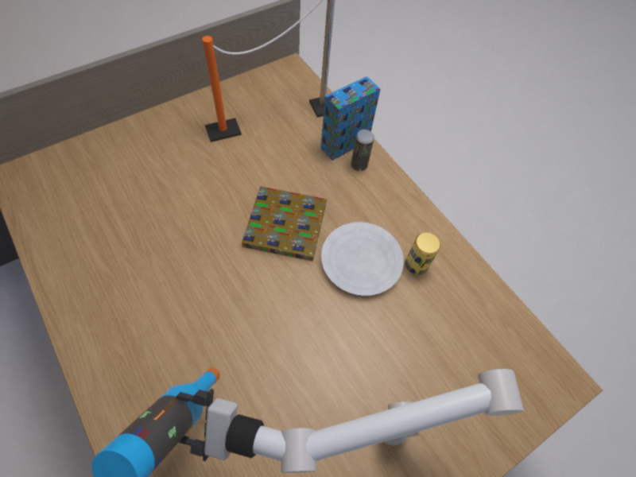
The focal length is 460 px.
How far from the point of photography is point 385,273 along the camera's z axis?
122.8 cm

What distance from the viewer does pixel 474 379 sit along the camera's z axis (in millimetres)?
1107

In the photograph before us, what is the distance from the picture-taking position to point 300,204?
1304 millimetres

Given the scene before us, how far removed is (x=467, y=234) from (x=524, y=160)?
58.0 centimetres

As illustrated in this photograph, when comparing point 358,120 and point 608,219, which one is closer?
point 358,120

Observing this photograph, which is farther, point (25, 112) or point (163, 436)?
point (25, 112)

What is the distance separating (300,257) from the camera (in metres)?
1.24

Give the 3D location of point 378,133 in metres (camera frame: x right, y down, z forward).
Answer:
(0.308, -0.537, 2.347)

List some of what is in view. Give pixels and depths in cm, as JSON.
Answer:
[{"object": "box", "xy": [347, 116], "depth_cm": 129.0}, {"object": "plate", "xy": [362, 258], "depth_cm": 125.1}, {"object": "can", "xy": [422, 253], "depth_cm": 114.0}, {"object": "bottle", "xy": [153, 432], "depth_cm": 69.4}]

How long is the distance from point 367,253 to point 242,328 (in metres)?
0.39

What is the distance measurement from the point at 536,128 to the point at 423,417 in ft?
7.11

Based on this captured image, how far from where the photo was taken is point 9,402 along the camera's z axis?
1.61m

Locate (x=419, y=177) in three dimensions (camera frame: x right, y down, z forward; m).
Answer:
(0.492, -0.295, 2.219)

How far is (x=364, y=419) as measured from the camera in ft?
2.40

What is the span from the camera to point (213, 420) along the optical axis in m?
0.75

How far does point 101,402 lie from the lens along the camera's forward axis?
103.4cm

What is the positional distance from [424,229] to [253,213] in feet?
1.61

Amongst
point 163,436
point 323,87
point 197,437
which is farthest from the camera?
point 323,87
